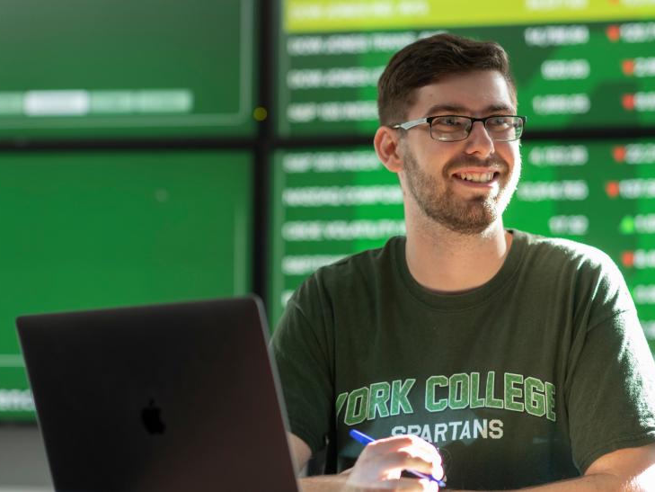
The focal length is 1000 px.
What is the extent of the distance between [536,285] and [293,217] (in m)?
1.09

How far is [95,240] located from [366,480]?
152 cm

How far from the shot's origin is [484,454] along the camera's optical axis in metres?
1.45

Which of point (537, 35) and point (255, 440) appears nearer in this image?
point (255, 440)

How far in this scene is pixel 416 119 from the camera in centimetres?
160

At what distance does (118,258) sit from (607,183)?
1.25 metres

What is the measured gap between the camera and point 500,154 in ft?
5.11

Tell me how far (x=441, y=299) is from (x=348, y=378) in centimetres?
19

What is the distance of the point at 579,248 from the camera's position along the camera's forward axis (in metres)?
1.58

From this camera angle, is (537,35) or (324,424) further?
(537,35)

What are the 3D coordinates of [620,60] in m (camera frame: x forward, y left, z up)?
(2.49, -0.73, 0.46)

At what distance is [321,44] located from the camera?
8.47ft

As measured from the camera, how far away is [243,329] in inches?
40.4

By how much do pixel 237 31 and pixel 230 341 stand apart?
5.62 ft

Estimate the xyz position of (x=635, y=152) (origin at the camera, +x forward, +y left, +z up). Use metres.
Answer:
(2.46, -0.76, 0.23)

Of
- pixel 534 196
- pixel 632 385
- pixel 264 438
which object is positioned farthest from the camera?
pixel 534 196

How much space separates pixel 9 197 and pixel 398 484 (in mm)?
1724

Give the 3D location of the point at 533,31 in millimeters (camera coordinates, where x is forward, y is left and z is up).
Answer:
(2518, -517, 538)

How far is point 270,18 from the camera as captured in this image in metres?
2.60

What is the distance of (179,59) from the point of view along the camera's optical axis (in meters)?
2.61

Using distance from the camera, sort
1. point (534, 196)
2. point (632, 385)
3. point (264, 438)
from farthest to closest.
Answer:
point (534, 196), point (632, 385), point (264, 438)

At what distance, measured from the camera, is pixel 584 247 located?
1582 mm

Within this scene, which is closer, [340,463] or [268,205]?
[340,463]
